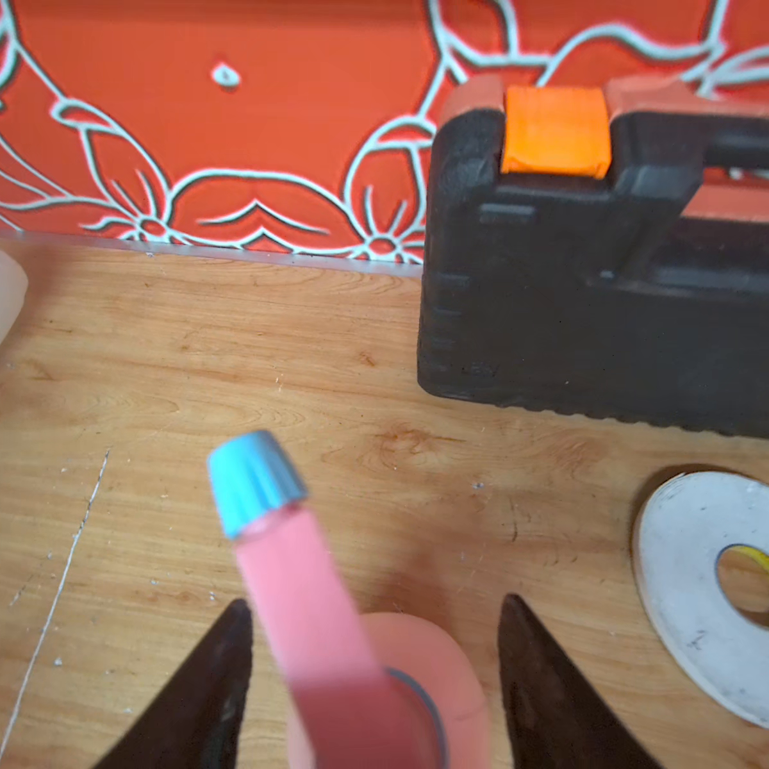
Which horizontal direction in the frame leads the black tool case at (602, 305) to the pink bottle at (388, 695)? left
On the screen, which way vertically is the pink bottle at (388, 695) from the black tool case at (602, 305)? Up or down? down
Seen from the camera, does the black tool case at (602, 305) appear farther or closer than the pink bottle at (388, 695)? farther
